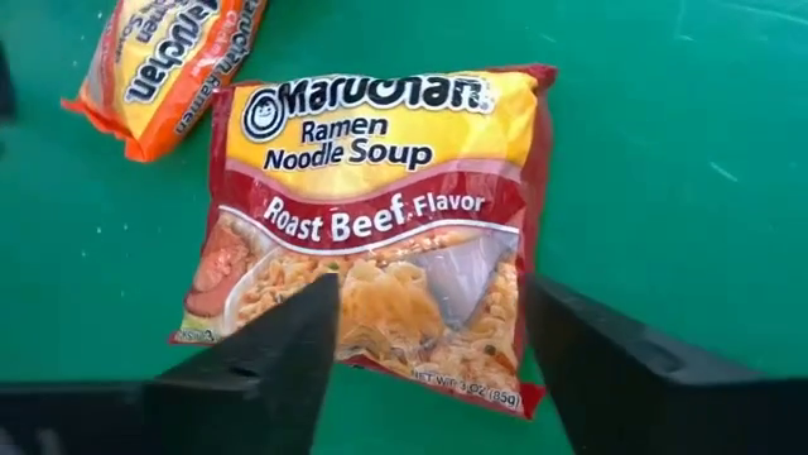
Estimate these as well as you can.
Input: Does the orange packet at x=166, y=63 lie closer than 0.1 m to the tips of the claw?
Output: Nope.
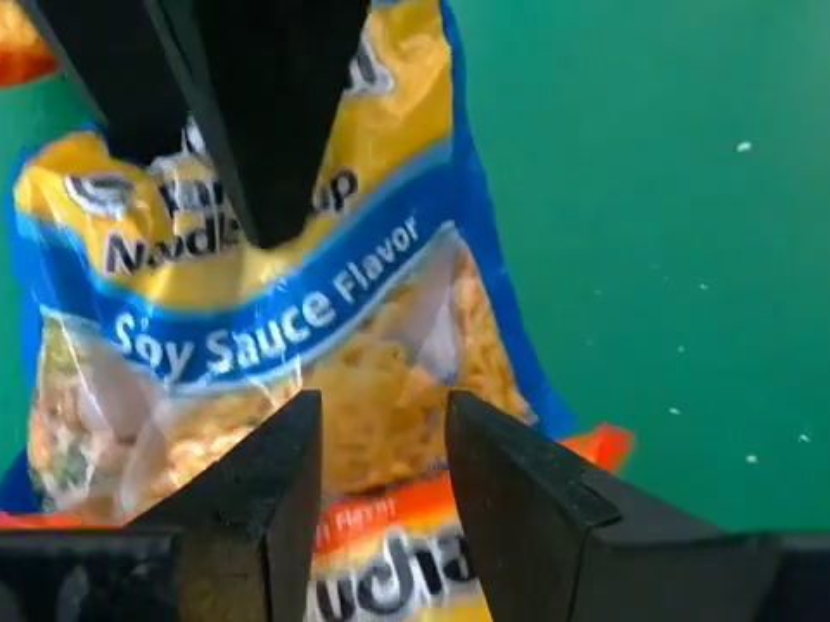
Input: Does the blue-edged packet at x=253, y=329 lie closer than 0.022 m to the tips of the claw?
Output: Nope.
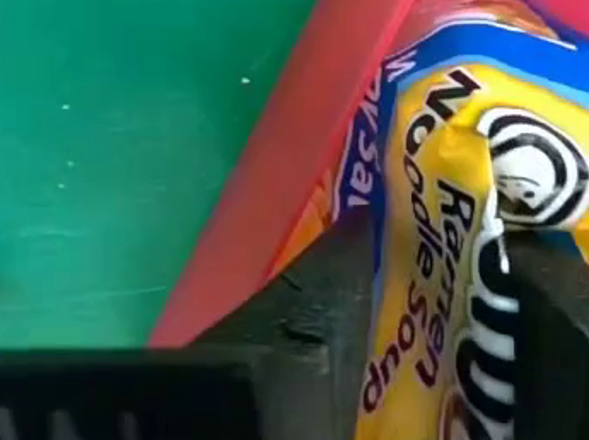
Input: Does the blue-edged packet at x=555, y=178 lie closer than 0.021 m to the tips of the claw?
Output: Nope.
